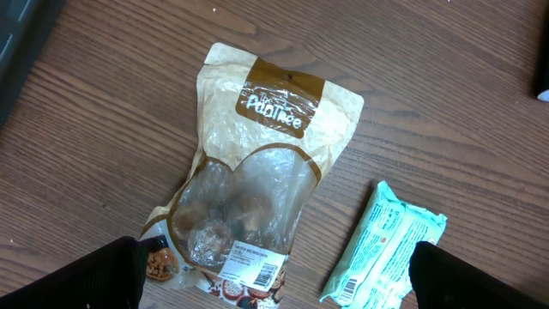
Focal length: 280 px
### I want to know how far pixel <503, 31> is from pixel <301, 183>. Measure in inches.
Around 10.6 inches.

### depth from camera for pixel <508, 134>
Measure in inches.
Around 11.5 inches.

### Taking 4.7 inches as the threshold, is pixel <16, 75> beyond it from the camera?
Yes.

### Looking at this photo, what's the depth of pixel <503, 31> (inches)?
Around 11.4 inches.

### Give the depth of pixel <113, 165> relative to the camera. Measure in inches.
Around 10.3 inches.

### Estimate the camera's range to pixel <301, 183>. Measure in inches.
Around 10.1 inches.

